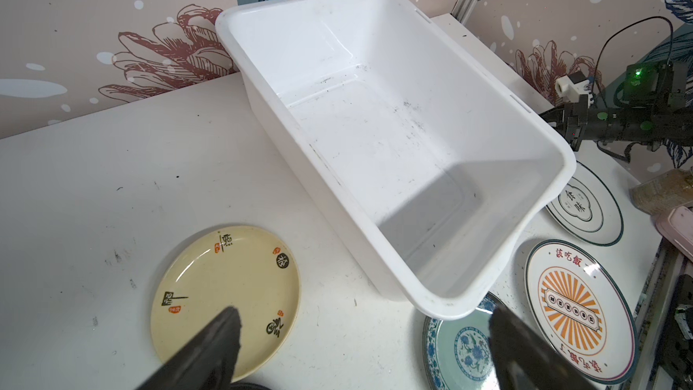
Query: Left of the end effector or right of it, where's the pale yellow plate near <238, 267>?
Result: I'm going with left.
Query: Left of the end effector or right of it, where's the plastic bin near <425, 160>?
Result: I'm going with right.
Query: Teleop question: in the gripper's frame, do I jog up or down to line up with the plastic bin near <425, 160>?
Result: For pointing at the plastic bin near <425, 160>, the required vertical shift in gripper coordinates is down.
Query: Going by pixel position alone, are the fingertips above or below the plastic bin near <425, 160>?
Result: The fingertips appear below the plastic bin near <425, 160> in the picture.
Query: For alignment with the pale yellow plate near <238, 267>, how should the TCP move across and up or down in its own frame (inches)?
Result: You'd move 6.0 inches to the left and 6.4 inches down.
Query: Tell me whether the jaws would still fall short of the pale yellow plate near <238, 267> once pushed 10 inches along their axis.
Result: nope
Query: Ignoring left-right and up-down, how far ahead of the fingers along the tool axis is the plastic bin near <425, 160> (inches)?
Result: The plastic bin near <425, 160> is 14.7 inches ahead.
